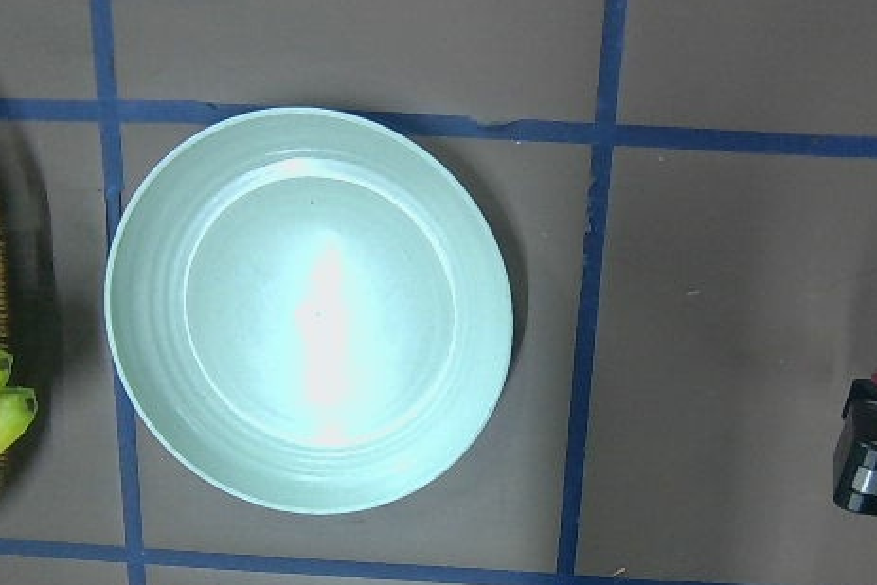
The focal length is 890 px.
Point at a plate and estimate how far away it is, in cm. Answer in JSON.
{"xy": [307, 298], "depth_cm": 44.6}
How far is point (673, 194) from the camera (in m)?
0.43
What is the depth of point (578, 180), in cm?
43.0
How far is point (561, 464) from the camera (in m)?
0.47
